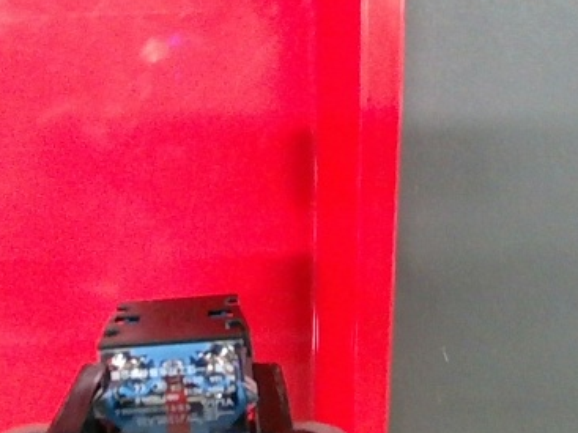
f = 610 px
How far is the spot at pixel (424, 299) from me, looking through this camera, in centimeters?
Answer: Approximately 26.6 cm.
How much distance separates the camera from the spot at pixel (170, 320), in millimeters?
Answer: Approximately 152 mm.
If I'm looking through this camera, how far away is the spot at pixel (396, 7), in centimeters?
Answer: That's 19.8 cm.
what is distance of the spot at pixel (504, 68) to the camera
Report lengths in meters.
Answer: The spot at pixel (504, 68) sits about 0.242 m away.
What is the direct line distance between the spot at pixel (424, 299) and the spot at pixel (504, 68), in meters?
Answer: Looks like 0.099 m.
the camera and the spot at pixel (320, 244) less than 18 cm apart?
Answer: No.
